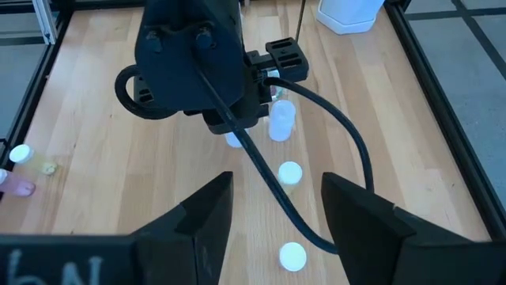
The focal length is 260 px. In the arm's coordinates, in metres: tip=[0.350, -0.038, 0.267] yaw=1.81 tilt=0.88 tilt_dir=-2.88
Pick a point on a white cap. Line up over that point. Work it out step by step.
White cap: pixel (292, 252)
Where the gripper would land: (266, 251)
Error right in the picture ≈ 0.025 m
Error up in the picture ≈ -0.009 m
Picture right, in the arm's axes = (cos(yaw), sin(yaw)) = (cos(1.81), sin(1.81)) = (-0.237, 0.972)
Picture up, in the arm's axes = (-sin(yaw), cos(yaw)) = (-0.972, -0.237)
Move = error right * picture right + error up * picture up = 0.025 * (-0.237, 0.972) + (-0.009) * (-0.972, -0.237) = (0.003, 0.026) m
Target = tip + move = (0.350, -0.038) + (0.003, 0.026) = (0.353, -0.012) m
Length of the move = sqrt(0.003^2 + 0.026^2) = 0.026 m
Lined up already (within 0.02 m)? 0.026 >= 0.02, so no
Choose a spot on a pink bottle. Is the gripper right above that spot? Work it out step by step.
Pink bottle: pixel (16, 186)
Where the gripper would land: (266, 251)
Error right in the picture ≈ -0.361 m
Error up in the picture ≈ 0.088 m
Picture right, in the arm's axes = (cos(yaw), sin(yaw)) = (cos(1.81), sin(1.81)) = (-0.237, 0.972)
Picture up, in the arm's axes = (-sin(yaw), cos(yaw)) = (-0.972, -0.237)
Move = error right * picture right + error up * picture up = -0.361 * (-0.237, 0.972) + 0.088 * (-0.972, -0.237) = (0.000, -0.372) m
Target = tip + move = (0.350, -0.038) + (0.000, -0.372) = (0.350, -0.410) m
Length of the move = sqrt(0.000^2 + (-0.372)^2) = 0.372 m
Lined up (within 0.02 m)? 0.372 >= 0.02, so no
